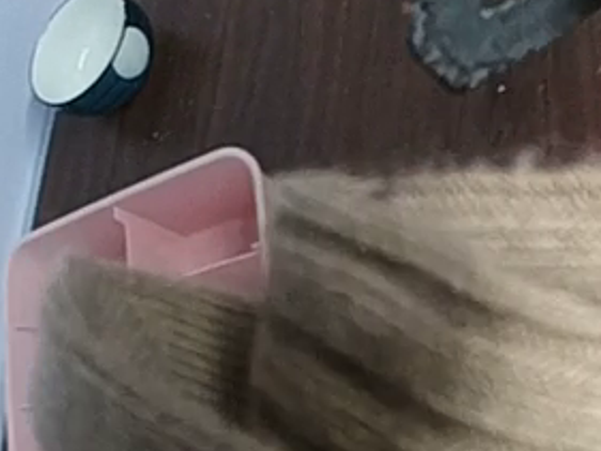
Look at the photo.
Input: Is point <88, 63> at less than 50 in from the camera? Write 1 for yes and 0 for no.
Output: 1
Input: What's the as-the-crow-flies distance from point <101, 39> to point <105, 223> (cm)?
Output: Straight line: 17.4 cm.
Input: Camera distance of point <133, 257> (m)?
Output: The depth is 0.477 m.
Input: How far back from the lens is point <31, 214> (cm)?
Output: Maybe 65.8 cm.
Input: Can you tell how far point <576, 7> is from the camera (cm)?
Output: 13.4 cm or so.
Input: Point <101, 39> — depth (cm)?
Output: I'd say 56.8 cm.
